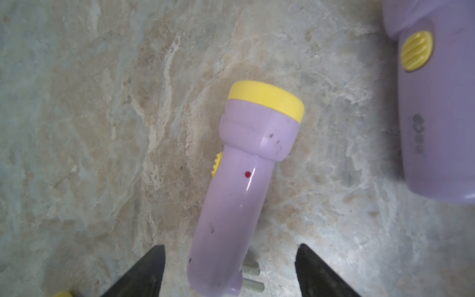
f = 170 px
Q: How do I get my jaws over to the purple flashlight at x=238, y=192? Need all three directions.
A: right by 0.2 inches, up by 1.2 inches, forward by 0.4 inches
